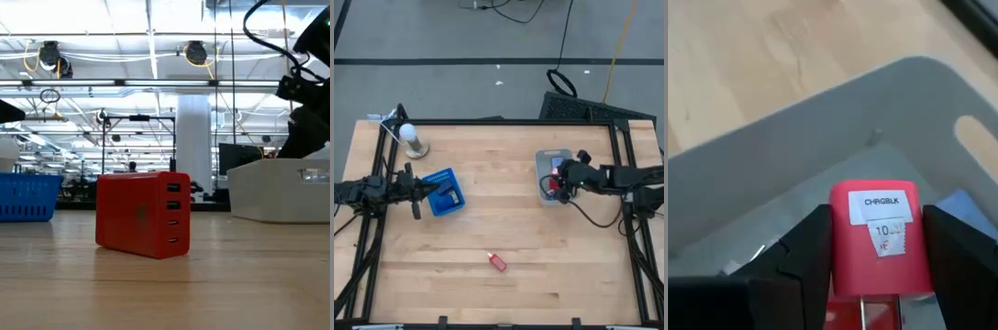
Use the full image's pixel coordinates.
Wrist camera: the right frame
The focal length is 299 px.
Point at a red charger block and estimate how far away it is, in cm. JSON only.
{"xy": [879, 236], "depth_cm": 9.1}
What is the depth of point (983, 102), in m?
0.16
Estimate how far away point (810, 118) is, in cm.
15.0
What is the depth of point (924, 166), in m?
0.22
